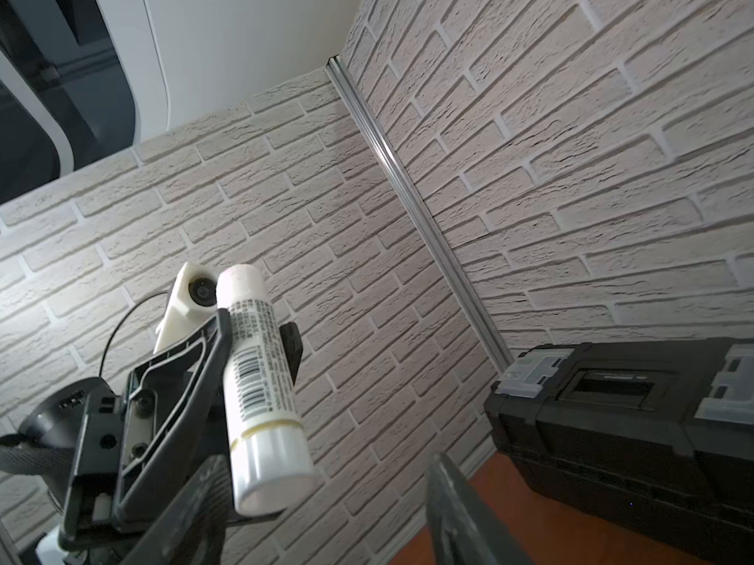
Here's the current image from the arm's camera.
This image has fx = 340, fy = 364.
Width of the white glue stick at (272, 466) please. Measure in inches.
1.0 inches

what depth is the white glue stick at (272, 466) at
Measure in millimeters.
108 millimeters

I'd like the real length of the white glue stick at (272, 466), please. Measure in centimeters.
9.8 centimeters

